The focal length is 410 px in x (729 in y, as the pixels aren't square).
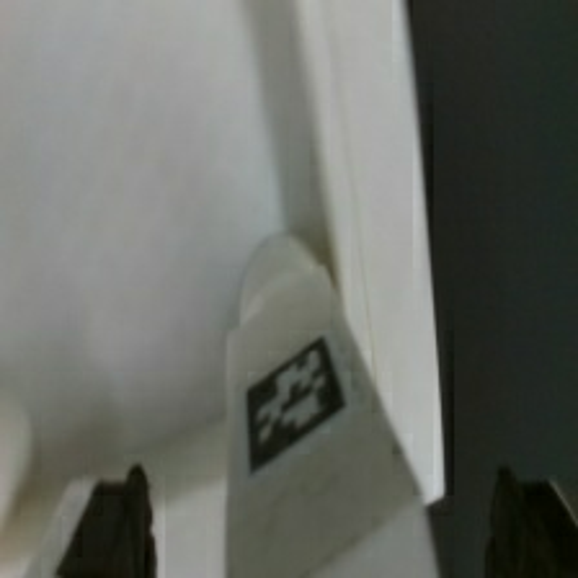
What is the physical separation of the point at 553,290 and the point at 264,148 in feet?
0.403

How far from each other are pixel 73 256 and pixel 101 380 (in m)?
0.028

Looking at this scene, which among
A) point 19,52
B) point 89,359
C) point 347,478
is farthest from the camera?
point 89,359

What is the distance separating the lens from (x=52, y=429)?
0.156m

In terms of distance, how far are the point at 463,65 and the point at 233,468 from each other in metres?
0.117

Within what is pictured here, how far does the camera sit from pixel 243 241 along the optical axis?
0.492 feet

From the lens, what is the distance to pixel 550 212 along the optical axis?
0.162m

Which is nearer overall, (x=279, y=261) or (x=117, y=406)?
(x=279, y=261)

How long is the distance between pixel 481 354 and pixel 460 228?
1.33 inches

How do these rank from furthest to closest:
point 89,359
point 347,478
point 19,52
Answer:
point 89,359 > point 19,52 > point 347,478

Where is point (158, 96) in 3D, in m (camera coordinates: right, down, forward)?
(-0.045, -0.036, 0.138)

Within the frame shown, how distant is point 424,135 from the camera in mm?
151

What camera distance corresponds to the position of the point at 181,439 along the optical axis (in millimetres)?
160

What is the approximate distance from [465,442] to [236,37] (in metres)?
0.134

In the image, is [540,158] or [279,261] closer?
[279,261]

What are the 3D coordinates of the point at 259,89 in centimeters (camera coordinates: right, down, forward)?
(-1.2, -3.8, 14.1)

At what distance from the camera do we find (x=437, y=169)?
0.504ft

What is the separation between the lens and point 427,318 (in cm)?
13.3

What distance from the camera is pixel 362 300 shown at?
0.427 feet

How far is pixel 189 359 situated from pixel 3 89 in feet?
0.259

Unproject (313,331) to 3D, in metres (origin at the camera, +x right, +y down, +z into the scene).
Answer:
(0.005, 0.006, 0.099)

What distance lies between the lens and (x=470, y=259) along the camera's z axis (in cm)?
16.2

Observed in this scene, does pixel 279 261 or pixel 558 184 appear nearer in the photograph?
pixel 279 261
